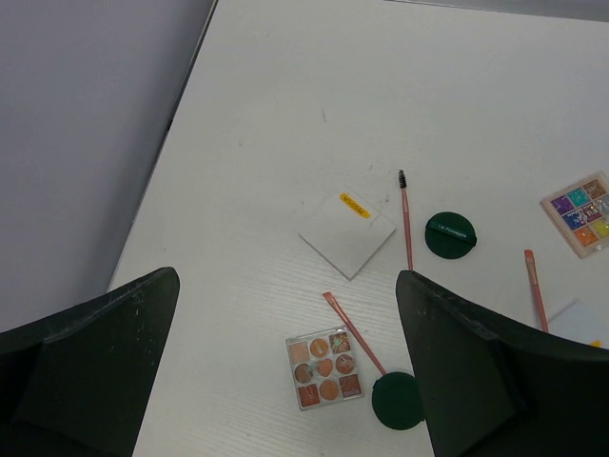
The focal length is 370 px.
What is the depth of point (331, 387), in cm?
36.3
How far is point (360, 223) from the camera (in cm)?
40.2
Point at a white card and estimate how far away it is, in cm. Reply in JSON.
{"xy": [345, 228], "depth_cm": 40.2}
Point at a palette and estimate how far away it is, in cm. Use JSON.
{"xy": [322, 359], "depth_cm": 37.3}
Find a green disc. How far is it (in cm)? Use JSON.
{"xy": [396, 399], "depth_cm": 35.3}
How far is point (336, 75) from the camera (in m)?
0.474
